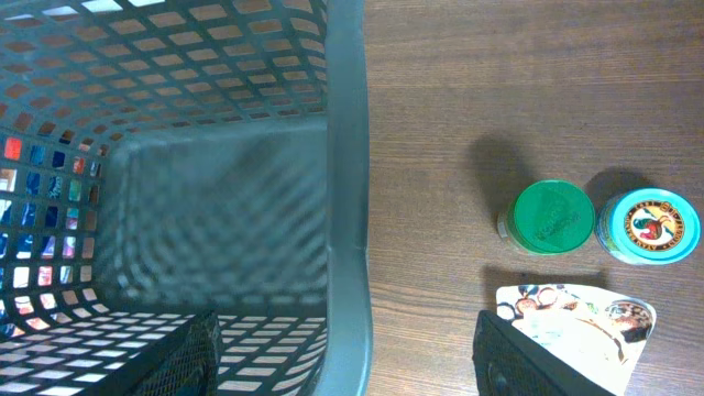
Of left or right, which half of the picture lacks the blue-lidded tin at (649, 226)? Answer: left
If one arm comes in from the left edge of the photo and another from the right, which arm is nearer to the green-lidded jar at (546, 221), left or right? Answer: right
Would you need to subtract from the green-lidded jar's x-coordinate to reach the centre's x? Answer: yes
